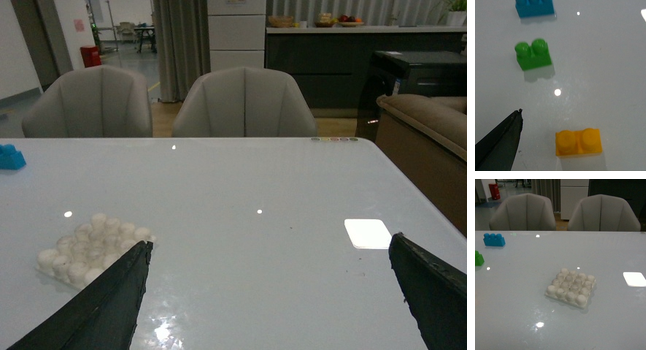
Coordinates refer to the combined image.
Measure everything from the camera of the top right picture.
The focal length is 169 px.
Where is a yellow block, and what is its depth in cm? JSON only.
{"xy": [579, 141], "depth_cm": 22.1}
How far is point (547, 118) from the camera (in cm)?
29.3
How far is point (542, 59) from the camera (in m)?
0.333
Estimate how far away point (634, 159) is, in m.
0.248
